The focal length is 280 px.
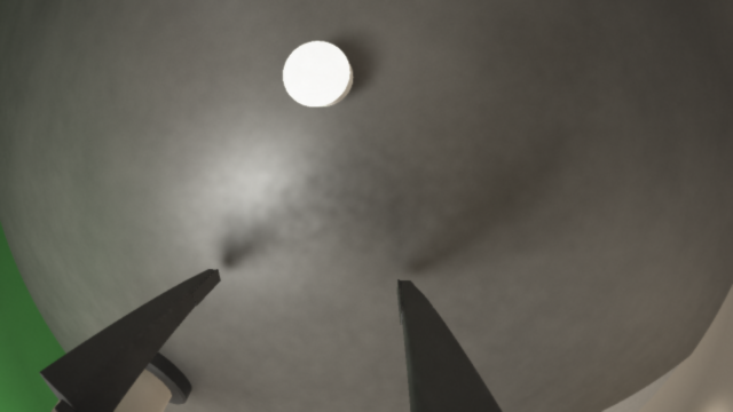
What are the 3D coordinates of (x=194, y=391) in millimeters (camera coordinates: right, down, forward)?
(-194, 210, 220)

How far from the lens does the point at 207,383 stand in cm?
20.8

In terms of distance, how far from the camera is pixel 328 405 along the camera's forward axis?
0.672ft

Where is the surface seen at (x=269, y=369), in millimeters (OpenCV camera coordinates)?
(-78, 132, 187)

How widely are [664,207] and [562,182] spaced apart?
0.433 feet

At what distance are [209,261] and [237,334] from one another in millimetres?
65

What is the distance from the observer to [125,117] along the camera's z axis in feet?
0.393

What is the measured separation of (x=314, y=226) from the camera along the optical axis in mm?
141

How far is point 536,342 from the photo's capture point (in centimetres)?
17.3

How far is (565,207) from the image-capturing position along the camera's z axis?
0.438ft

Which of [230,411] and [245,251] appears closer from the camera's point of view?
[245,251]

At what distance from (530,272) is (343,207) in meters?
0.122

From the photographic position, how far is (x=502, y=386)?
0.637 ft

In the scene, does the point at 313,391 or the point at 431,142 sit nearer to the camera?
the point at 431,142

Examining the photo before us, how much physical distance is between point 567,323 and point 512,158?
15.2cm

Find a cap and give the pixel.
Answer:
(317, 74)

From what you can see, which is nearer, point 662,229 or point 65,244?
point 662,229

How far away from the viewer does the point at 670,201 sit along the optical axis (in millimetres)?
128
